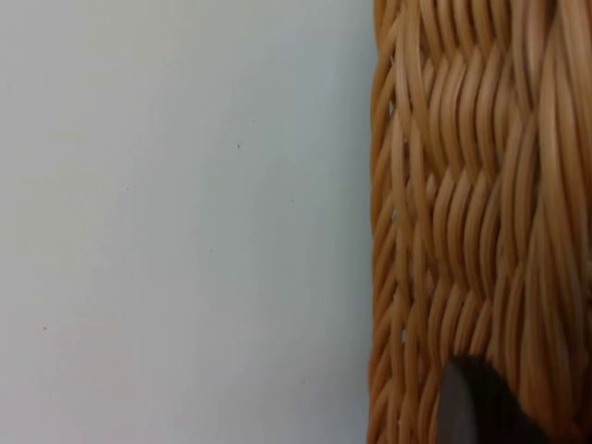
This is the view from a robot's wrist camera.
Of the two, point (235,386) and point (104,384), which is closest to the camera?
point (104,384)

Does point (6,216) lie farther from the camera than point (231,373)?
No.

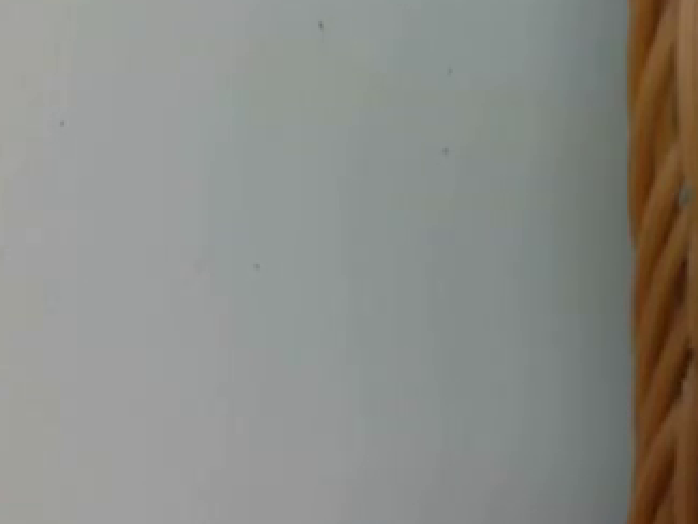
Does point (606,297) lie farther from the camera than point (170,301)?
Yes.

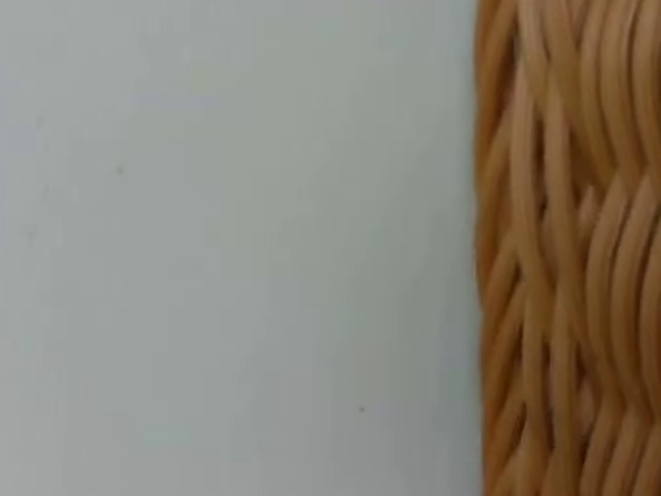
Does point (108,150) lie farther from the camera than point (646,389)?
Yes.

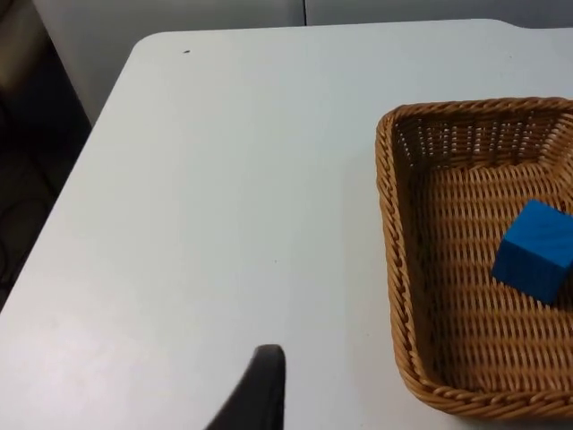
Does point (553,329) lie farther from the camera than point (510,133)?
No.

